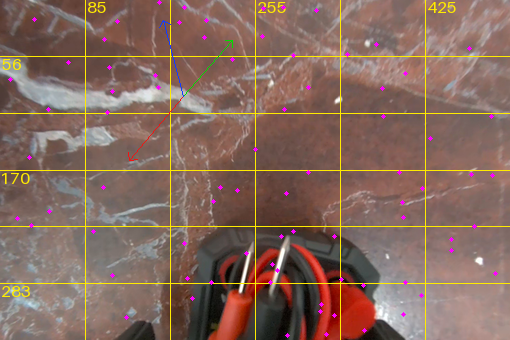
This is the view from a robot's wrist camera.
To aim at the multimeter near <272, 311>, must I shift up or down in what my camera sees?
Up
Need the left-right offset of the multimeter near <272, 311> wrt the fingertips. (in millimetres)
Right by 3 millimetres
